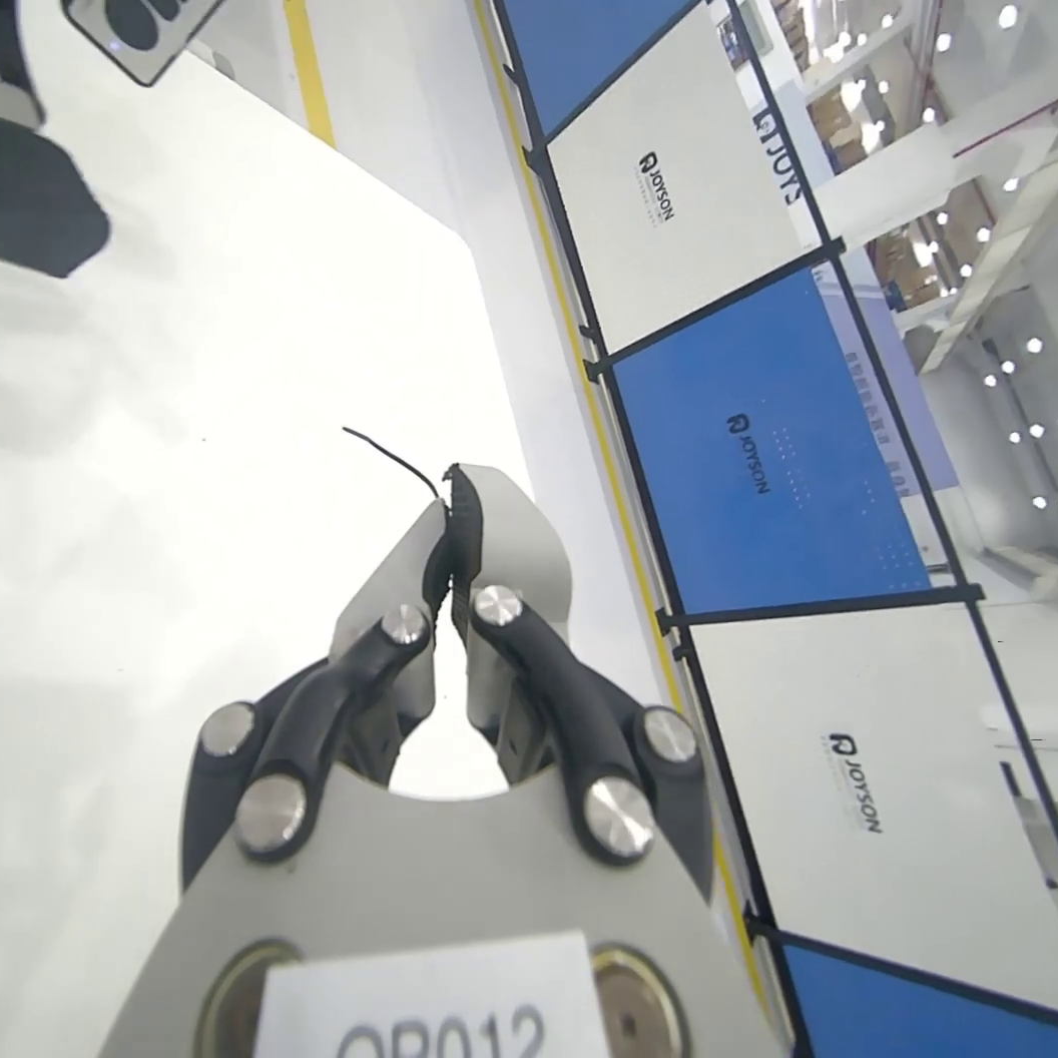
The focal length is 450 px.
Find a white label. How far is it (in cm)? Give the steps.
Location: (504, 997)
Edges: (265, 994), (595, 994)
Span in pixels = 595 - 265 = 330 px
Physical span ~ 3.2 cm
Depth = focal length * physical span / span in pixels = 450 * 3.2 / 330 = 4.4 cm
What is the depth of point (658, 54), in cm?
207.5
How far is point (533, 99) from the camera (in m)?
2.472
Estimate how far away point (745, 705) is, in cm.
163.4
